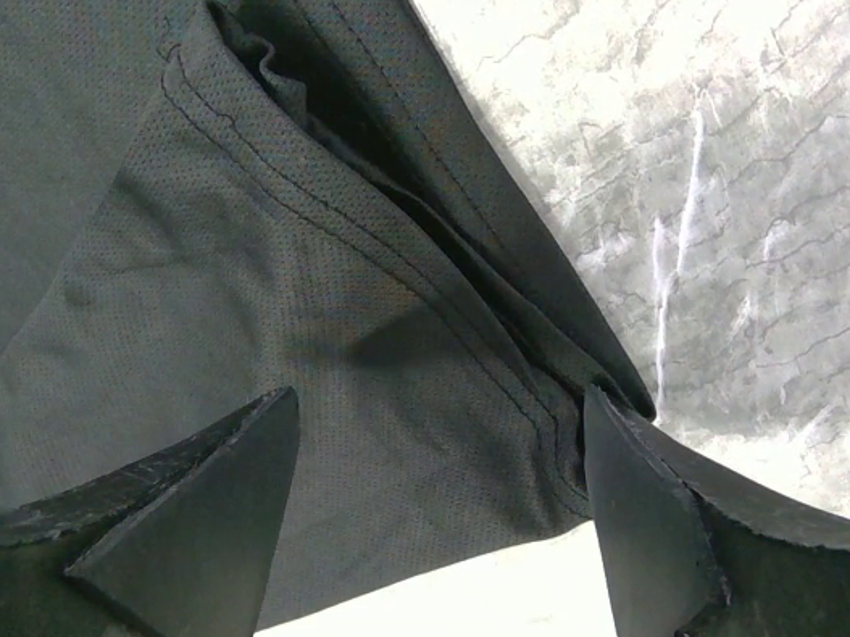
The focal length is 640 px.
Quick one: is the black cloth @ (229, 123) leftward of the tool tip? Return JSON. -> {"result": true}
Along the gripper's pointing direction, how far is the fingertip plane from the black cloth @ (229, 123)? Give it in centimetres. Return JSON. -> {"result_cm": 3.4}
